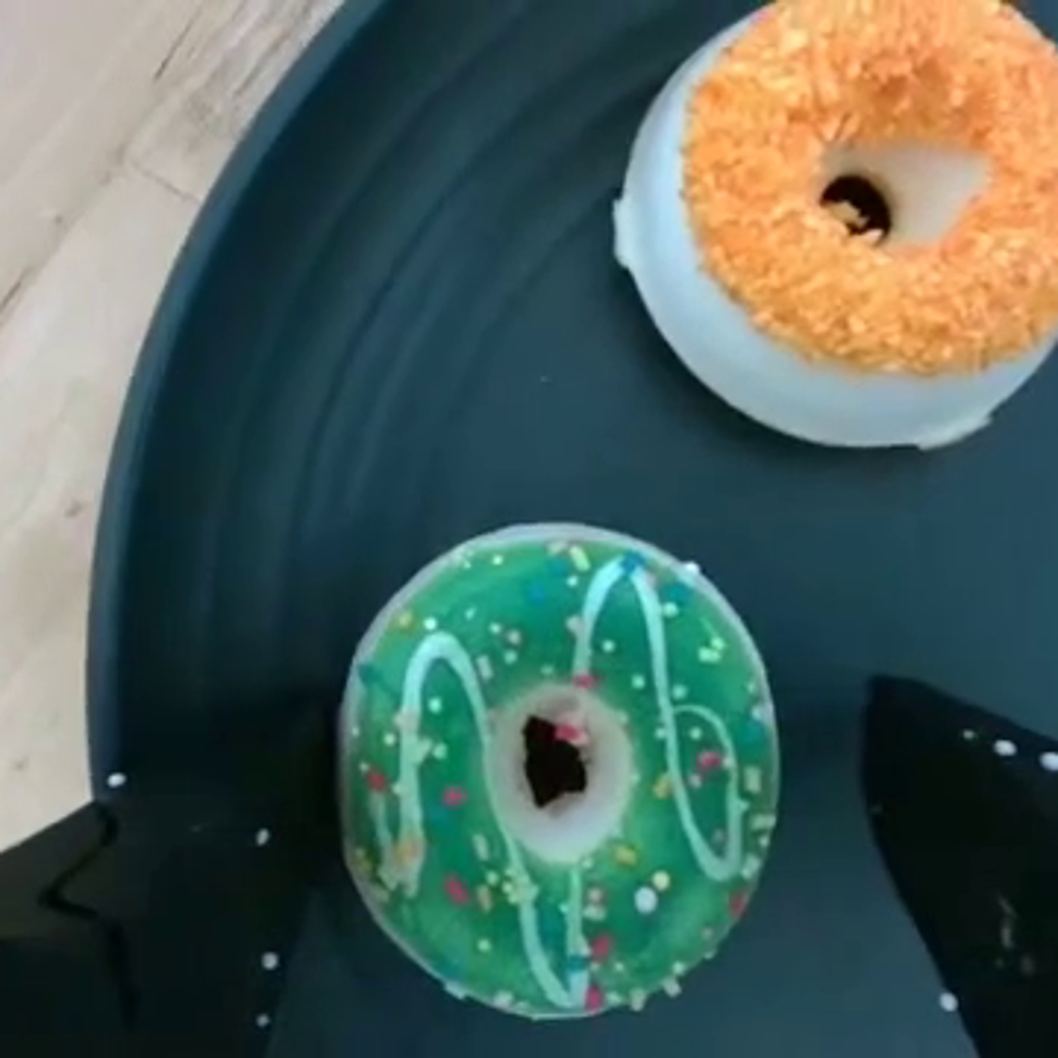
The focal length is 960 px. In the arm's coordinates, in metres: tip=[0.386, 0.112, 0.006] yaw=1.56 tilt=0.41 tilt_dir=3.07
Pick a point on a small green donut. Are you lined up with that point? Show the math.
Small green donut: at (553, 771)
Going straight down, the gripper lands at: (586, 704)
Offset right in the picture ≈ -0.005 m
Offset up in the picture ≈ -0.005 m
Picture right, in the arm's axes = (cos(yaw), sin(yaw)) = (cos(1.56), sin(1.56)) = (0.011, 1.000)
Picture up, in the arm's axes = (-sin(yaw), cos(yaw)) = (-1.000, 0.011)
Move = offset right × picture right + offset up × picture up = -0.005 × (0.011, 1.000) + (-0.005) × (-1.000, 0.011) = (0.005, -0.005) m
New position = tip + move = (0.386, 0.112) + (0.005, -0.005) = (0.391, 0.107) m
Distance to move = √(0.005² + (-0.005)²) = 0.007 m
Lined up (within 0.02 m)? 0.007 < 0.02, so yes
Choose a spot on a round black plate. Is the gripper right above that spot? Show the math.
Round black plate: at (286, 351)
Going straight down, the gripper lands at: (586, 704)
Offset right in the picture ≈ -0.032 m
Offset up in the picture ≈ 0.039 m
Picture right, in the arm's axes = (cos(yaw), sin(yaw)) = (cos(1.56), sin(1.56)) = (0.011, 1.000)
Picture up, in the arm's axes = (-sin(yaw), cos(yaw)) = (-1.000, 0.011)
Move = offset right × picture right + offset up × picture up = -0.032 × (0.011, 1.000) + 0.039 × (-1.000, 0.011) = (-0.039, -0.032) m
New position = tip + move = (0.386, 0.112) + (-0.039, -0.032) = (0.347, 0.080) m
Distance to move = √((-0.039)² + (-0.032)²) = 0.050 m
Lined up (within 0.02 m)? 0.050 ≥ 0.02, so no
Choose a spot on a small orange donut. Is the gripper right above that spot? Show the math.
Small orange donut: at (865, 216)
Going straight down, the gripper lands at: (586, 704)
Offset right in the picture ≈ 0.028 m
Offset up in the picture ≈ 0.052 m
Picture right, in the arm's axes = (cos(yaw), sin(yaw)) = (cos(1.56), sin(1.56)) = (0.011, 1.000)
Picture up, in the arm's axes = (-sin(yaw), cos(yaw)) = (-1.000, 0.011)
Move = offset right × picture right + offset up × picture up = 0.028 × (0.011, 1.000) + 0.052 × (-1.000, 0.011) = (-0.052, 0.029) m
New position = tip + move = (0.386, 0.112) + (-0.052, 0.029) = (0.334, 0.141) m
Distance to move = √((-0.052)² + 0.029²) = 0.060 m
Lined up (within 0.02 m)? 0.060 ≥ 0.02, so no
